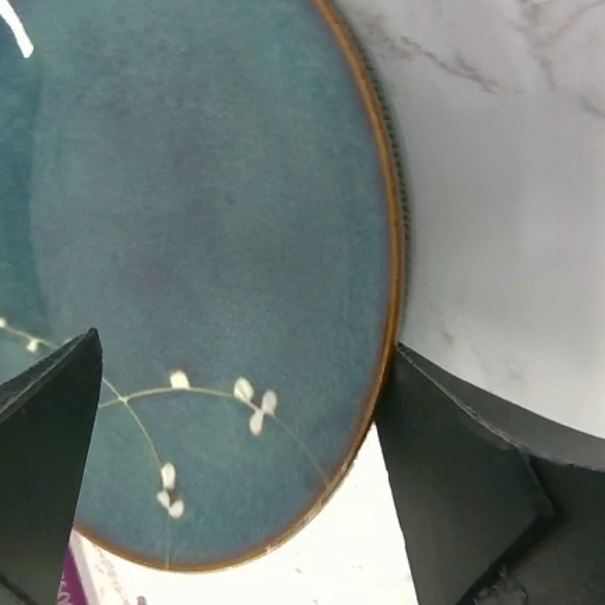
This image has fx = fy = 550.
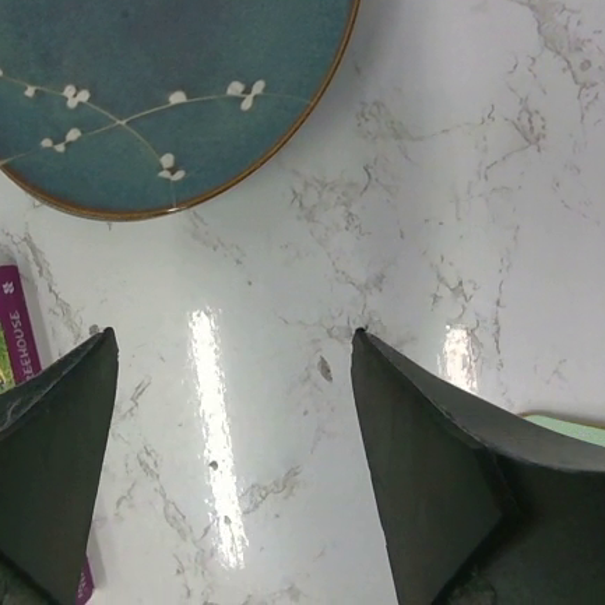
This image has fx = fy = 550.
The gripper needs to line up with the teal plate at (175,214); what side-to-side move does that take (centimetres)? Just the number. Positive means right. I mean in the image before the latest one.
-2.2
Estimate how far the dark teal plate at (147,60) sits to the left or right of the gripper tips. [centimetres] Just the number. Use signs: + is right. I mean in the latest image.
-4.3
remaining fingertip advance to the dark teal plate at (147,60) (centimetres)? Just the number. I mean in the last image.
17.5
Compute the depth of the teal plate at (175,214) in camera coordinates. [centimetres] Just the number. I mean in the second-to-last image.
20.5
